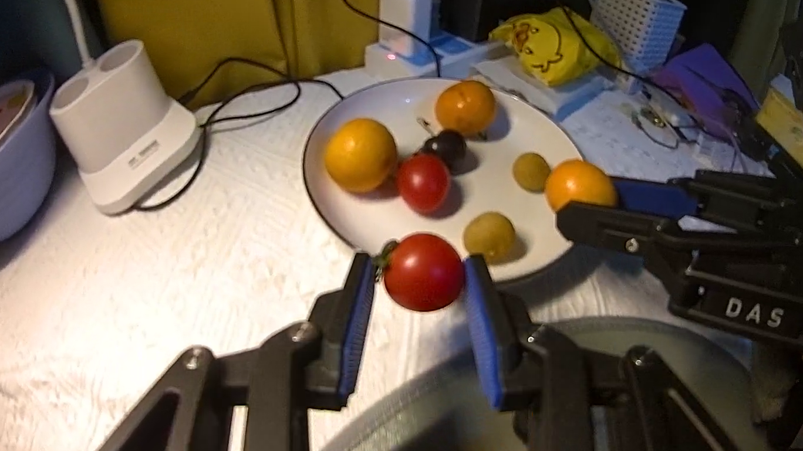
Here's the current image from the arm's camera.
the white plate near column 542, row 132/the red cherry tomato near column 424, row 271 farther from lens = The white plate.
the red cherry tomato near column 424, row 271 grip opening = 27 mm.
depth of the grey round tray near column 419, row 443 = 120 mm.
